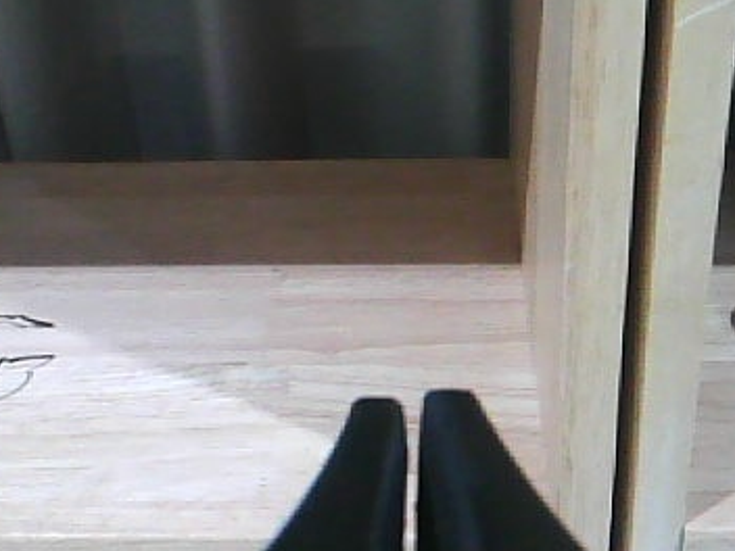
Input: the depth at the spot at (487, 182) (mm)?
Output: Maybe 563 millimeters.
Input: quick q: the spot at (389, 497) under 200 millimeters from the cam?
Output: yes
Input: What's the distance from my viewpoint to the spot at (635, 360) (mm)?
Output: It's roughly 307 millimeters from the lens.
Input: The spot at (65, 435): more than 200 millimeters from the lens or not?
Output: yes
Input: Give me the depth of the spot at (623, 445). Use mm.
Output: Roughly 326 millimeters.
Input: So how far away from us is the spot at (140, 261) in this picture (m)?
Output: Maybe 0.502 meters.
